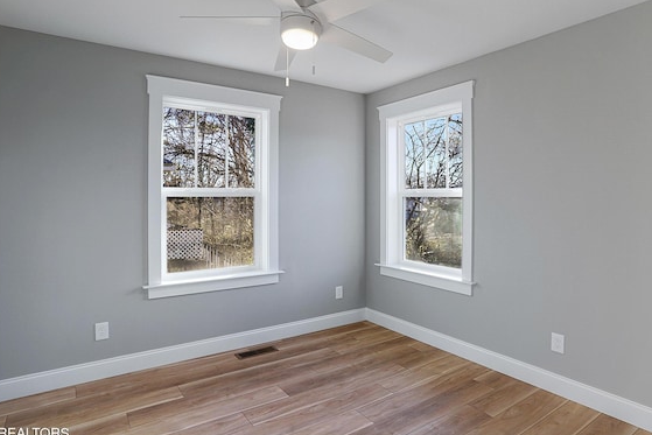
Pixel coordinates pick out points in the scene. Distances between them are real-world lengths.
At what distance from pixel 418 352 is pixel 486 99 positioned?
216 centimetres

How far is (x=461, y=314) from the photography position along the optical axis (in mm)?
3385

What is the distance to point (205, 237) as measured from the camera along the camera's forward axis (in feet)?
11.7

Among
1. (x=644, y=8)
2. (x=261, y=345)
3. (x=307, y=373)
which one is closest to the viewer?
(x=644, y=8)

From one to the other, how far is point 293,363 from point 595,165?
2589 millimetres

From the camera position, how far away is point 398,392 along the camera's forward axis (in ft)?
9.20

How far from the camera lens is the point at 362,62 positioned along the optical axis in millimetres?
3298

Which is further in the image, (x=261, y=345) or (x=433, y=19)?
(x=261, y=345)

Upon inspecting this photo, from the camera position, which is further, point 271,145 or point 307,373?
point 271,145

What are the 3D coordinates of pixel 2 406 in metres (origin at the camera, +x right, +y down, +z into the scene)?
(-2.05, 1.20, 2.67)

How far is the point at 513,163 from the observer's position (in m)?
2.96

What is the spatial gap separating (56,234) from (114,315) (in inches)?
28.0

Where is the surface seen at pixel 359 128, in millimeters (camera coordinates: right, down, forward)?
(363, -949, 4304)

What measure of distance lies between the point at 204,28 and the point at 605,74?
8.40 feet

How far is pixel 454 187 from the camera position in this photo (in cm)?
357

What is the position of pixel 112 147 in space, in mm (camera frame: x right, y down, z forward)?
(-1582, -522, 3044)

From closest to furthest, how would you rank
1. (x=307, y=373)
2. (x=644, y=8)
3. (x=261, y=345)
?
(x=644, y=8), (x=307, y=373), (x=261, y=345)

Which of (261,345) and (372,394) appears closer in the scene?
(372,394)

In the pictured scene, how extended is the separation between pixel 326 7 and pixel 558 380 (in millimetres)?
2728

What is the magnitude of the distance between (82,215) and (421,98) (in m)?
2.91

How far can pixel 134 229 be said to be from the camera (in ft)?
10.3

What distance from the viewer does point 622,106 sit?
7.73ft

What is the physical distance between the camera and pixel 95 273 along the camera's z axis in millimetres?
3011
